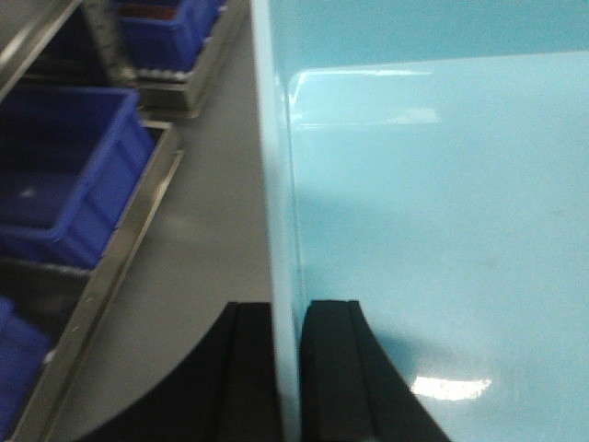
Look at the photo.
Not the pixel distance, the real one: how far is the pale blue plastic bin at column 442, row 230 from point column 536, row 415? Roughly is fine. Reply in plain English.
Measured point to point, the pale blue plastic bin at column 442, row 230 and point column 536, row 415 are 7 cm apart.
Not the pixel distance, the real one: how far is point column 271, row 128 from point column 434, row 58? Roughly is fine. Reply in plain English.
Measured point to point, point column 271, row 128 and point column 434, row 58 are 13 cm apart.
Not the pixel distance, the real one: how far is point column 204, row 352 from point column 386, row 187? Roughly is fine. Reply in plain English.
Measured point to point, point column 204, row 352 and point column 386, row 187 are 12 cm apart.
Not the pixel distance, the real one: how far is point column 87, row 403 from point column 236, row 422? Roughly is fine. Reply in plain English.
Measured point to point, point column 87, row 403 and point column 236, row 422 are 105 cm apart.
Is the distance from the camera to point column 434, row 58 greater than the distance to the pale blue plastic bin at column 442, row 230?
Yep.
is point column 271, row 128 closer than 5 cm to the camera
Nope.
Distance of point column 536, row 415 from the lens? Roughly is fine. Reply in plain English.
In camera coordinates, point column 536, row 415 has a depth of 15 cm.
